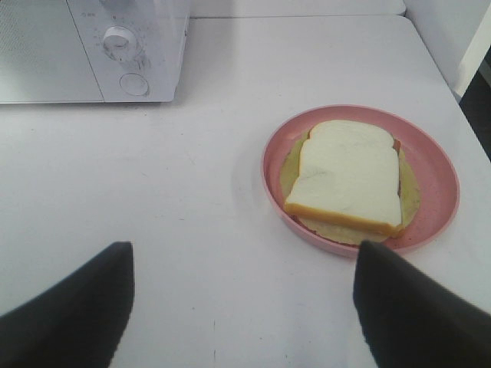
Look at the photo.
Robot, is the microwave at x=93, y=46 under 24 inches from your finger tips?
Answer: Yes.
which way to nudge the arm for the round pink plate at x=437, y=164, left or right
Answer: right
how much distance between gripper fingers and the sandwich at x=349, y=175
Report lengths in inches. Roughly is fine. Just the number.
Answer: 12
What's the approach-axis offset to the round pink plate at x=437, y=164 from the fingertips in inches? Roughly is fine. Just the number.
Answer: 12
